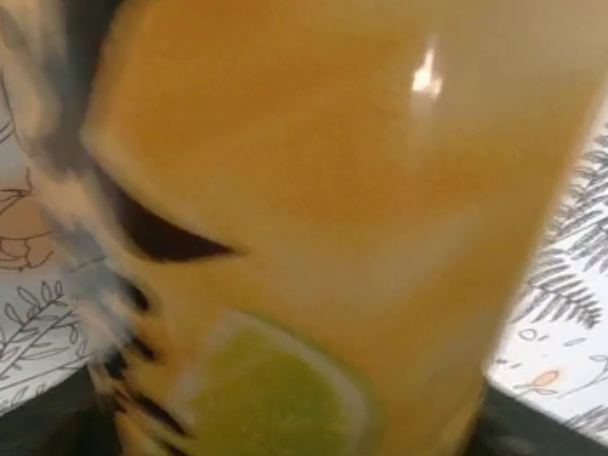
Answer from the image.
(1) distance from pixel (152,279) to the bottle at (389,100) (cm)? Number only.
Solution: 2.9
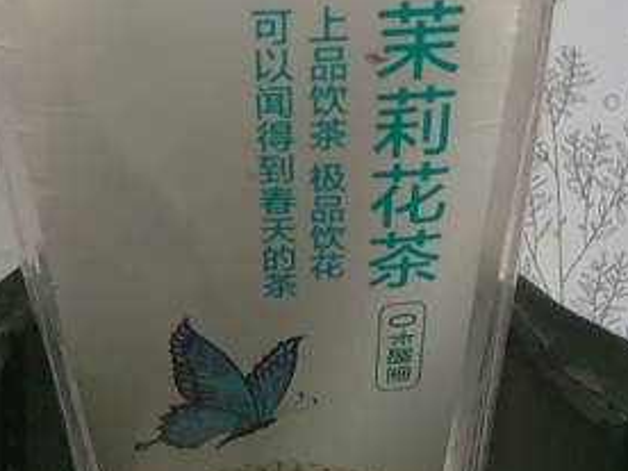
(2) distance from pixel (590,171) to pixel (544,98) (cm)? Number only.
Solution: 3.7
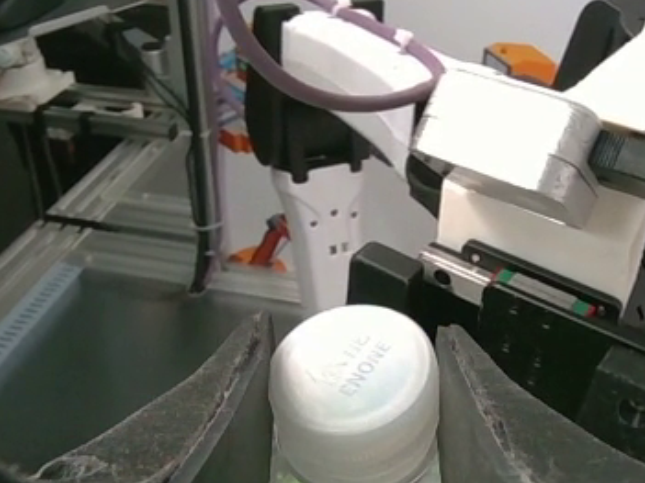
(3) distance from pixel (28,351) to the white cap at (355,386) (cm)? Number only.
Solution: 83.3
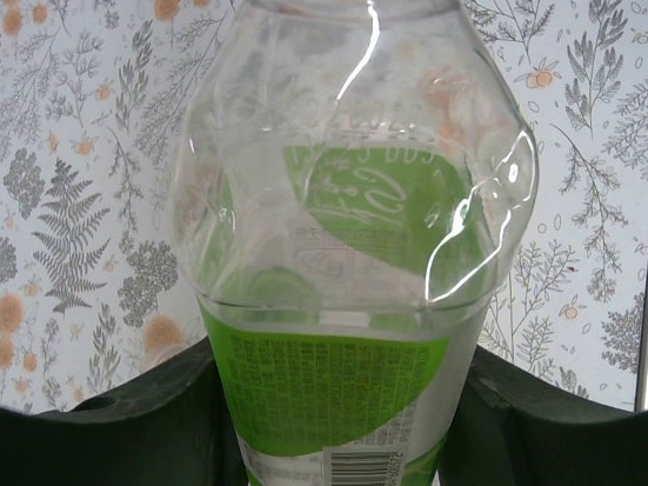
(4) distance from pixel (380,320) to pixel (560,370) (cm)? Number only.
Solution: 30.0
